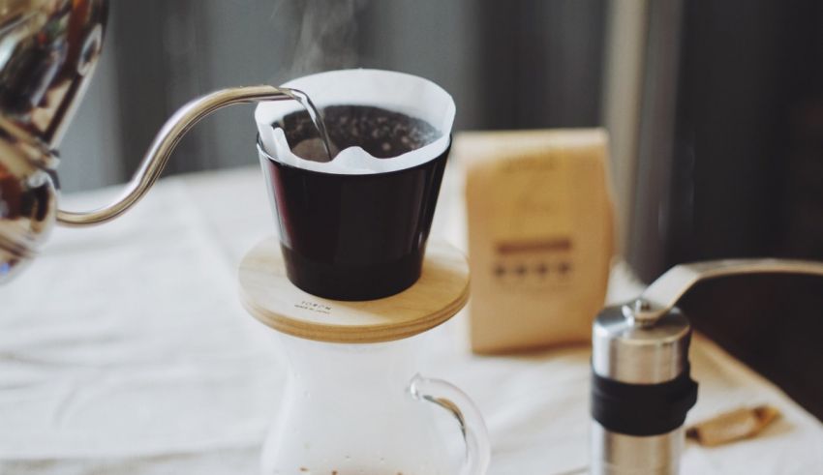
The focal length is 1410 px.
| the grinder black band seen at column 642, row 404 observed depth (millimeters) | 726 |
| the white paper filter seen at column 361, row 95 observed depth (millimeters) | 738 |
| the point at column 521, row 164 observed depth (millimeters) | 955 |
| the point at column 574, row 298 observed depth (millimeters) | 975 |
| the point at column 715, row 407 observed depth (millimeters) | 897 |
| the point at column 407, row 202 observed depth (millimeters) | 686 |
